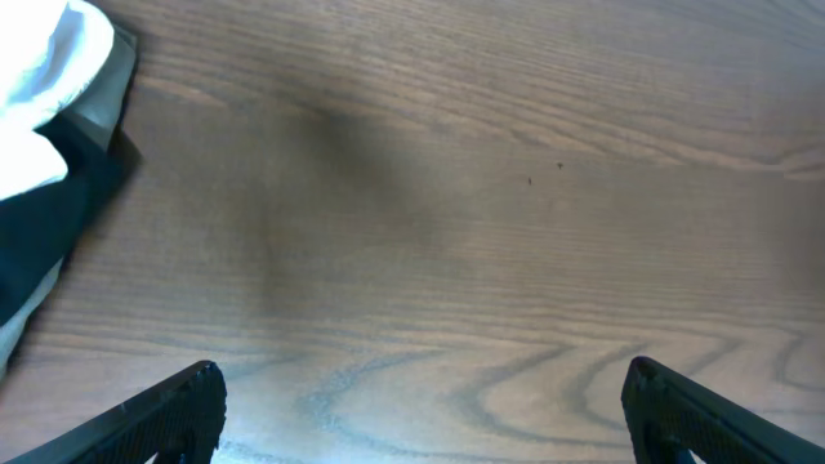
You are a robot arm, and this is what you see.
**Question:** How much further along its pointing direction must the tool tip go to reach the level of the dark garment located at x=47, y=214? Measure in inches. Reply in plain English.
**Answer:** 4.9 inches from the fingertips.

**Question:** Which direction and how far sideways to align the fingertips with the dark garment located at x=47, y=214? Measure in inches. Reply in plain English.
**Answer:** 7.5 inches to the left, approximately.

